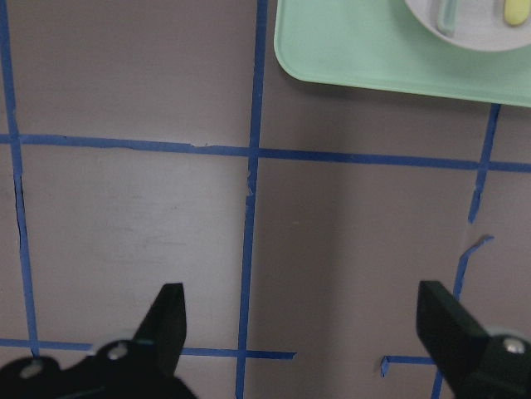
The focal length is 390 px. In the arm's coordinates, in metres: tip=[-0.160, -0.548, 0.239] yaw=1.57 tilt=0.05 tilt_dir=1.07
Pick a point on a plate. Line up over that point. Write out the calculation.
Plate: pixel (482, 29)
Spot straight below the gripper: (278, 180)
Gap right in the image ~ 0.196 m
Gap up in the image ~ 0.142 m
Image right, in the arm's axes = (cos(yaw), sin(yaw)) = (cos(1.57), sin(1.57)) = (0.001, 1.000)
Image up, in the arm's axes = (-sin(yaw), cos(yaw)) = (-1.000, 0.001)
Move = gap right * image right + gap up * image up = 0.196 * (0.001, 1.000) + 0.142 * (-1.000, 0.001) = (-0.142, 0.196) m
Target = tip + move = (-0.160, -0.548) + (-0.142, 0.196) = (-0.302, -0.352) m
Length of the move = sqrt((-0.142)**2 + 0.196**2) = 0.242 m
Lined up already (within 0.02 m)? 0.242 >= 0.02, so no
